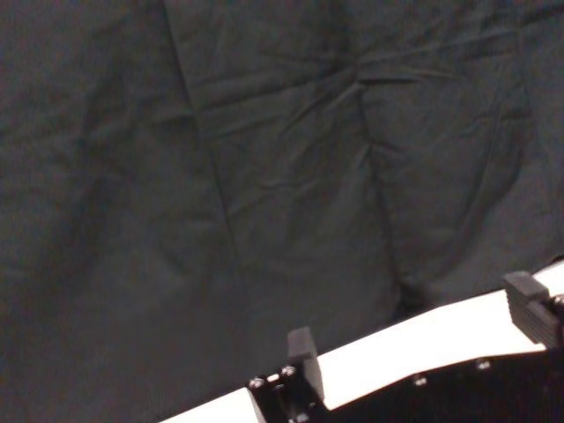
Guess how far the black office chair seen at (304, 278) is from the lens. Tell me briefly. I can't see the black office chair here.
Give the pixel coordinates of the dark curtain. (263, 176)
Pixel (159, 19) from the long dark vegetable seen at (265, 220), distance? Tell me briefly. I can't see the long dark vegetable here.
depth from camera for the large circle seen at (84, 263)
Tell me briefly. I can't find the large circle in this picture.
